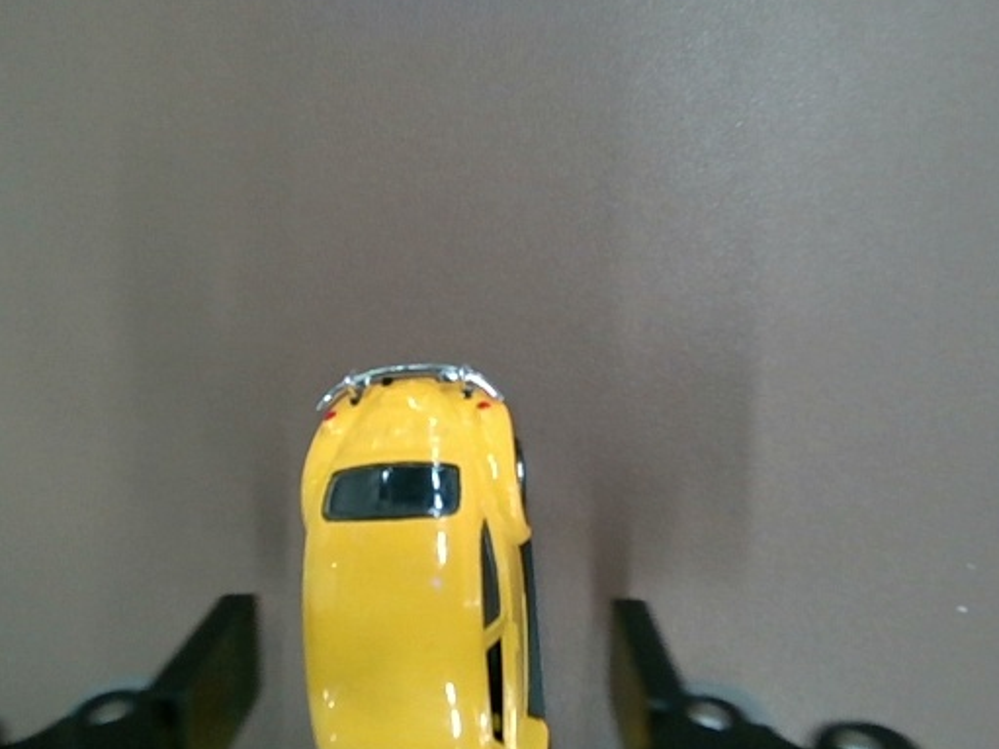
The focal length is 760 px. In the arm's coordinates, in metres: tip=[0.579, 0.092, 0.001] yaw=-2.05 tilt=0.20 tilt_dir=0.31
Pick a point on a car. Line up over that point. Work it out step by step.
Car: at (417, 607)
Spot straight below the gripper: (439, 628)
Error right in the image ≈ 0.005 m (as if seen from straight overhead; perspective puts the point's pixel left of the landing spot)
Error up in the image ≈ 0.017 m
Image right, in the arm's axes = (cos(yaw), sin(yaw)) = (cos(-2.05), sin(-2.05)) = (-0.461, -0.887)
Image up, in the arm's axes = (-sin(yaw), cos(yaw)) = (0.887, -0.461)
Move = error right × image right + error up × image up = 0.005 × (-0.461, -0.887) + 0.017 × (0.887, -0.461) = (0.013, -0.012) m
Goal = tip + move = (0.579, 0.092) + (0.013, -0.012) = (0.592, 0.080) m
Distance to move = √(0.013² + (-0.012)²) = 0.018 m
Lined up before the move (within 0.02 m)? 0.018 < 0.02, so yes
